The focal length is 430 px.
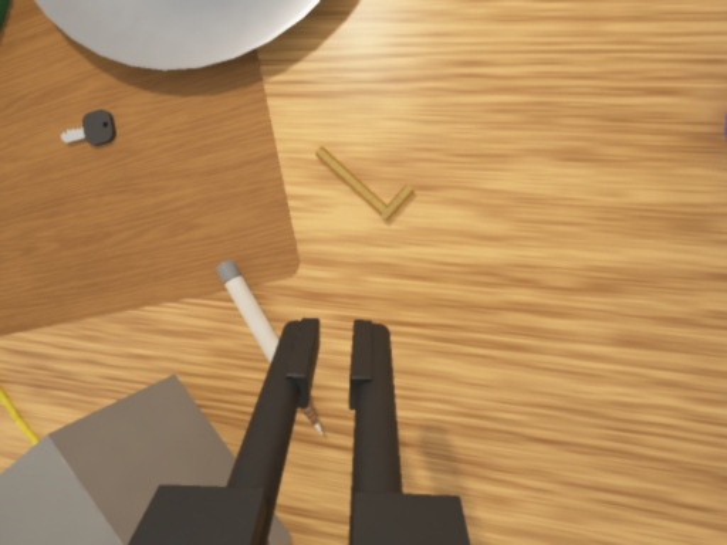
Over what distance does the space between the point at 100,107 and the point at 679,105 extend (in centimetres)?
34.5

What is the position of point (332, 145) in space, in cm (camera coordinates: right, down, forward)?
(-1.8, -7.6, 25.8)

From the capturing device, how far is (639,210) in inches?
9.02

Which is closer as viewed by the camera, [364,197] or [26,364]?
[364,197]

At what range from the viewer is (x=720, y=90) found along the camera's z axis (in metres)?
0.22

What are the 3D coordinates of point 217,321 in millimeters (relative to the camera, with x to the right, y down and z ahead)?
(-94, 32, 278)

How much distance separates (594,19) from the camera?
0.23 metres

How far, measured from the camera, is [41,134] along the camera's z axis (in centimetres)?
29.3

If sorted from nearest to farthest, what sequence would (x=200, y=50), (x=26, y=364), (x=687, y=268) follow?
(x=687, y=268) < (x=200, y=50) < (x=26, y=364)

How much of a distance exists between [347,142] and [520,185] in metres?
0.10

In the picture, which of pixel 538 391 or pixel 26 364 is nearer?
pixel 538 391

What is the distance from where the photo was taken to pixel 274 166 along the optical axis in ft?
0.87

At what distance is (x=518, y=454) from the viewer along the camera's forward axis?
248mm

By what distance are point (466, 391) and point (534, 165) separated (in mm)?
134

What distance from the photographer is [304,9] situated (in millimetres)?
238

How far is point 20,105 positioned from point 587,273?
1.252 ft

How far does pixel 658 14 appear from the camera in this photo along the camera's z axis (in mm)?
222
